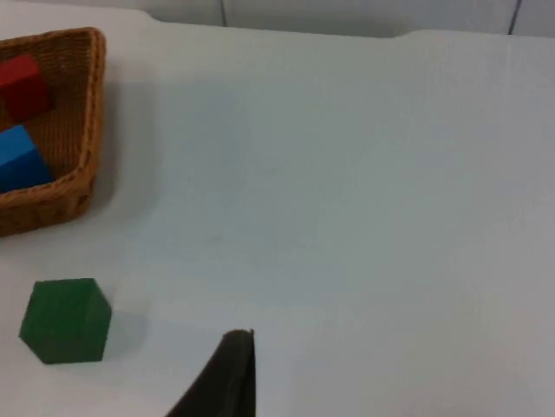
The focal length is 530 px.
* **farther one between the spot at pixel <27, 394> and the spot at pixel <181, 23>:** the spot at pixel <181, 23>
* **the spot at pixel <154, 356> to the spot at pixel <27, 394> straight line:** 0.10 m
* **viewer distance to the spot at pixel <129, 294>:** 0.48 m
